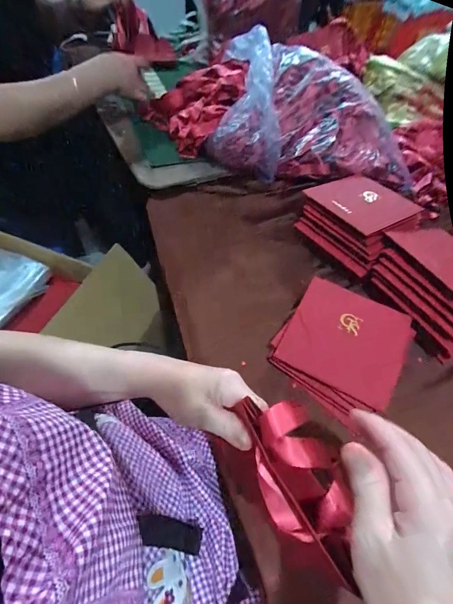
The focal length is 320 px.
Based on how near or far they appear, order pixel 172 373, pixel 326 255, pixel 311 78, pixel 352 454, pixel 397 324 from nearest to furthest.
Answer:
pixel 352 454 < pixel 172 373 < pixel 397 324 < pixel 326 255 < pixel 311 78

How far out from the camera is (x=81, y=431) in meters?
0.244

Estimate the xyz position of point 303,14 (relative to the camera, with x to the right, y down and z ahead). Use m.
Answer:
(0.229, -0.854, 0.959)

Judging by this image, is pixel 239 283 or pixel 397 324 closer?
pixel 397 324

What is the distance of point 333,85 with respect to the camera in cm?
58.1

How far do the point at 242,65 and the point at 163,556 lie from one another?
0.740 m

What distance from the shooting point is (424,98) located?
0.850 meters

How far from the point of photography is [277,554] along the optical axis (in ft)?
1.057

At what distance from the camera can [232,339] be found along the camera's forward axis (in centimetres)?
52.0

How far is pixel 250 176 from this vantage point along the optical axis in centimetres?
61.5

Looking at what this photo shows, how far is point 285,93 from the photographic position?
57.4 cm

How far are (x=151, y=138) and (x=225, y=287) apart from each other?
425mm

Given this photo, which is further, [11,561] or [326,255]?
[326,255]

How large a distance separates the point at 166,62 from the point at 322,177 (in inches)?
26.05

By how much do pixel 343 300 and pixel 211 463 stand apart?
27.8 centimetres

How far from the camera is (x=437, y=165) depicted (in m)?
0.673

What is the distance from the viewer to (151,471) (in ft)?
1.165

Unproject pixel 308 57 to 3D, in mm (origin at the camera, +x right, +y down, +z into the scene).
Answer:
(147, -439, 581)

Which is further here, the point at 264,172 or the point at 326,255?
the point at 264,172

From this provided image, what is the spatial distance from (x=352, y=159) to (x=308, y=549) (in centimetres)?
59.7

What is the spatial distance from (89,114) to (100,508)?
2.161 feet

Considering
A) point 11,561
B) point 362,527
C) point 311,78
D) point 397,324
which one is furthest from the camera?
point 311,78

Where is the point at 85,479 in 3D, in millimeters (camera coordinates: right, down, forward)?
(-99, 125, 227)
